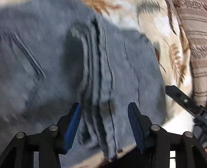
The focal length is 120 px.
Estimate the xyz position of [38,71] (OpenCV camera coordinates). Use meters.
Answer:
(-0.071, -0.013, 0.114)

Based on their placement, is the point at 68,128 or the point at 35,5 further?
the point at 35,5

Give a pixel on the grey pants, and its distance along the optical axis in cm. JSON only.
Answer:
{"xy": [37, 68], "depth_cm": 11.4}

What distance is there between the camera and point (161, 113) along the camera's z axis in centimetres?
21.6

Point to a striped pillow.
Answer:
(204, 30)

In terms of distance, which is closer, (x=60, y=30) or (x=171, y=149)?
(x=171, y=149)

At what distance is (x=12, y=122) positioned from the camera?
0.305 feet

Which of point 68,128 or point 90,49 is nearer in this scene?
point 68,128

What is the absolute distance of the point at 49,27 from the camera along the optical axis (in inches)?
4.65

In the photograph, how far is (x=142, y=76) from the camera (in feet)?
0.616

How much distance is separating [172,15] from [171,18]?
0.046 m

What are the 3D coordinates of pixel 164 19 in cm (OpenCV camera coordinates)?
(23.1, -23.8, 35.2)

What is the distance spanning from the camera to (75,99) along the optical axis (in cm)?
13.6

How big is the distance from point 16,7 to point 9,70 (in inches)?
3.19

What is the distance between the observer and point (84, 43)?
13.0 centimetres

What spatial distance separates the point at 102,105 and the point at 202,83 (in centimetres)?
47.9

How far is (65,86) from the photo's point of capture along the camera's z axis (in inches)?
5.14

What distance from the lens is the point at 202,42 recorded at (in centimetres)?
36.6

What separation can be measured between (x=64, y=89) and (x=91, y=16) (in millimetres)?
107
